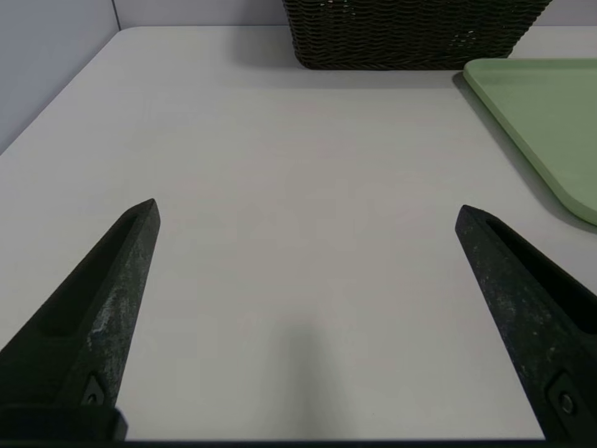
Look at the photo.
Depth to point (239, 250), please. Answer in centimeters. 24.5
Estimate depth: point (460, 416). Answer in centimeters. 17.6
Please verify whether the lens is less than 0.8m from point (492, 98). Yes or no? Yes
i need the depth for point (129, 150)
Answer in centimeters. 32.7
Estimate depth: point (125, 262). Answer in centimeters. 9.0
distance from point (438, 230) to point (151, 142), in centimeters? 23.9
